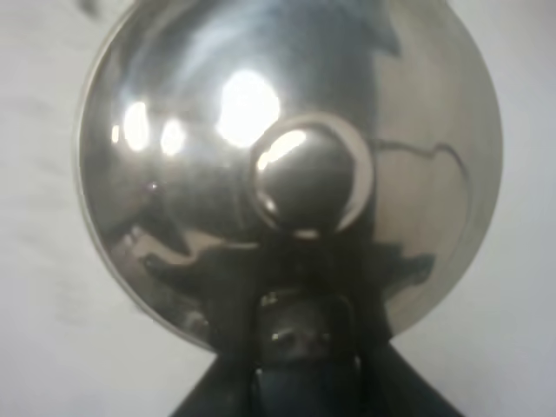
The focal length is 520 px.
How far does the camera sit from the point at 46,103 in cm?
24.3

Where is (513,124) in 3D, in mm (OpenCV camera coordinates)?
(158, -58, 353)

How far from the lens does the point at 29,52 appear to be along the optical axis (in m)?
0.24

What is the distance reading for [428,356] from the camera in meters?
0.32

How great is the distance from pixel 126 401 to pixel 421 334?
174 mm

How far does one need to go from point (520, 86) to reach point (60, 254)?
0.30 m

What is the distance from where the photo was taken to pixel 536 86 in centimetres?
36.2

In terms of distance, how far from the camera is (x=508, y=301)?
34.8 centimetres

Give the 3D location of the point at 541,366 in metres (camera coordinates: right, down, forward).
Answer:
(0.179, 0.104, 0.357)

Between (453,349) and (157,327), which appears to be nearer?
(157,327)

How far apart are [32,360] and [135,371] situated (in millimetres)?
46

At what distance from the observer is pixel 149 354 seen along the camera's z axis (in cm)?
26.0

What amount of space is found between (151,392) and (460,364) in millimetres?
191

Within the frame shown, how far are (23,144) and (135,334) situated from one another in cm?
10.3

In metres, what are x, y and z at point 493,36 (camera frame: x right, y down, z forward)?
(0.141, -0.114, 0.346)

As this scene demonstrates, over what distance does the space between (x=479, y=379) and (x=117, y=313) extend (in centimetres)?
22.9

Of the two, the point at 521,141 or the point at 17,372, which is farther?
the point at 521,141

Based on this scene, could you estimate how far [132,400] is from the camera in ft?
0.84

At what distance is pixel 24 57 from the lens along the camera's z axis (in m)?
0.24

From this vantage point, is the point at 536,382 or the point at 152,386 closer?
the point at 152,386

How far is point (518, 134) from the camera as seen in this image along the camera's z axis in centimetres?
35.4
